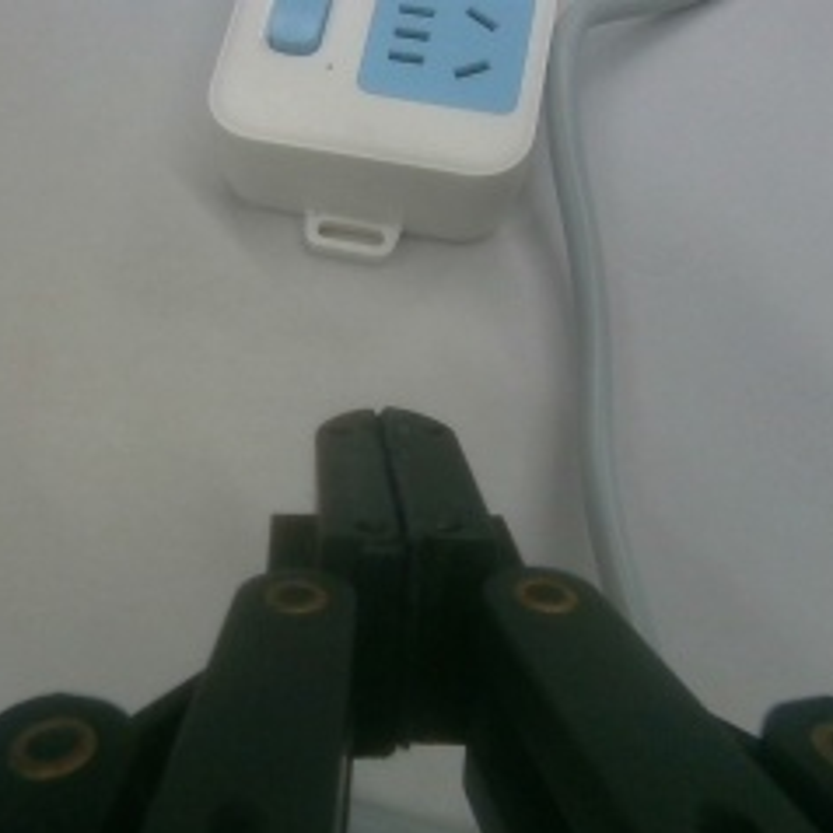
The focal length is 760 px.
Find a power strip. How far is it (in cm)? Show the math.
Pixel: (376, 96)
Opposite edges: (218, 129), (533, 129)
Size in pixels = 533 − 218 = 315 px
Actual size ≈ 6.6 cm
Distance = focal length × actual size / size in pixels = 760 × 6.6 / 315 = 15.9 cm
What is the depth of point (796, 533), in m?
0.161
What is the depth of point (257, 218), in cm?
18.7
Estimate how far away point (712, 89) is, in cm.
19.2
